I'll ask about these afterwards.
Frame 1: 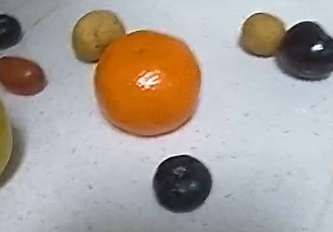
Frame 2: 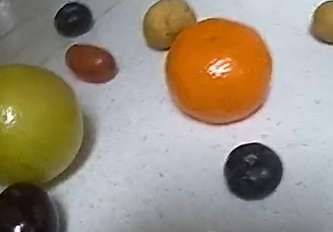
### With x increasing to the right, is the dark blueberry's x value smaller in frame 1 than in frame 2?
Yes

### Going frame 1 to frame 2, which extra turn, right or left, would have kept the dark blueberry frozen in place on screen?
Right

